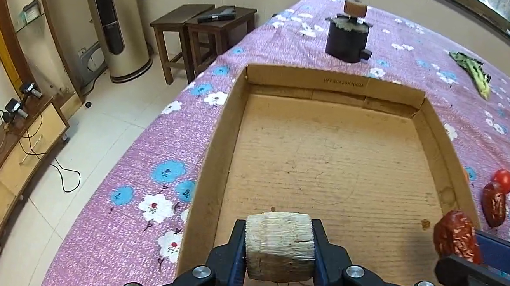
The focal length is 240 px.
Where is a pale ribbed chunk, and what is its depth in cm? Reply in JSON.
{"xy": [279, 243], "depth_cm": 9.7}
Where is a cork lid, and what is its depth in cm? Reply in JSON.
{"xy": [355, 8], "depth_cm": 26.7}
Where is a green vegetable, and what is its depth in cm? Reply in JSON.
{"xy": [472, 74], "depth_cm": 35.9}
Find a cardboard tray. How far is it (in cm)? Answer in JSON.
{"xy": [208, 163], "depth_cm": 15.5}
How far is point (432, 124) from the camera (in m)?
0.21
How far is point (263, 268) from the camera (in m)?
0.10
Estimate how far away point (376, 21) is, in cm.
46.7
